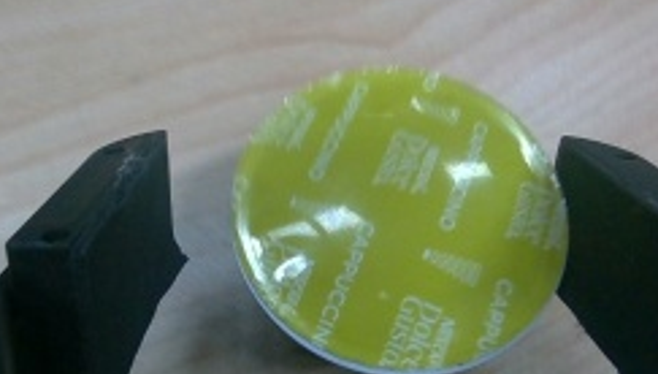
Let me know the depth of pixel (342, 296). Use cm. Estimated at 8.5 centimeters.
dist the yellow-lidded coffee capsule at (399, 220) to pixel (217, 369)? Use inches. I get 2.1 inches.
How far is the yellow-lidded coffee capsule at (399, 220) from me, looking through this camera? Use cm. Somewhere near 8.8 centimeters.
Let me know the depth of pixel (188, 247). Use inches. Looks like 5.0 inches.
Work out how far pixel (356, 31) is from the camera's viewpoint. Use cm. 15.5 centimeters.
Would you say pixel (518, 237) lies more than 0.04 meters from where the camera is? yes
